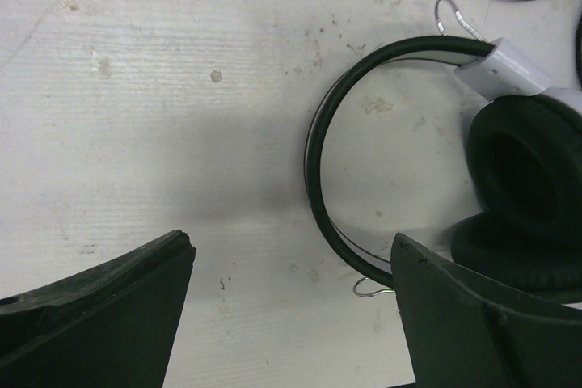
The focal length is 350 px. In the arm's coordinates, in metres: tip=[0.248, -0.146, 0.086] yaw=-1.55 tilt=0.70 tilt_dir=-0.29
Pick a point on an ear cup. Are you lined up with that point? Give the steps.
Ear cup: pixel (550, 187)
Going straight down, the gripper lands at: (262, 198)
Offset right in the picture ≈ 0.149 m
Offset up in the picture ≈ 0.013 m
Picture right, in the arm's axes = (cos(yaw), sin(yaw)) = (cos(-1.55), sin(-1.55)) = (0.021, -1.000)
Picture up, in the arm's axes = (-sin(yaw), cos(yaw)) = (1.000, 0.021)
Move = offset right · picture right + offset up · picture up = 0.149 · (0.021, -1.000) + 0.013 · (1.000, 0.021) = (0.016, -0.149) m
Goal = tip + move = (0.248, -0.146) + (0.016, -0.149) = (0.264, -0.295) m
Distance to move = √(0.016² + (-0.149)²) = 0.150 m
Lined up (within 0.02 m)? 0.150 ≥ 0.02, so no
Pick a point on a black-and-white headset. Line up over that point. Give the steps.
Black-and-white headset: pixel (555, 149)
Going straight down, the gripper lands at: (262, 198)
Offset right in the picture ≈ 0.132 m
Offset up in the picture ≈ 0.035 m
Picture right, in the arm's axes = (cos(yaw), sin(yaw)) = (cos(-1.55), sin(-1.55)) = (0.021, -1.000)
Picture up, in the arm's axes = (-sin(yaw), cos(yaw)) = (1.000, 0.021)
Move = offset right · picture right + offset up · picture up = 0.132 · (0.021, -1.000) + 0.035 · (1.000, 0.021) = (0.038, -0.131) m
Goal = tip + move = (0.248, -0.146) + (0.038, -0.131) = (0.286, -0.277) m
Distance to move = √(0.038² + (-0.131)²) = 0.136 m
Lined up to begin with (within 0.02 m)? 0.136 ≥ 0.02, so no
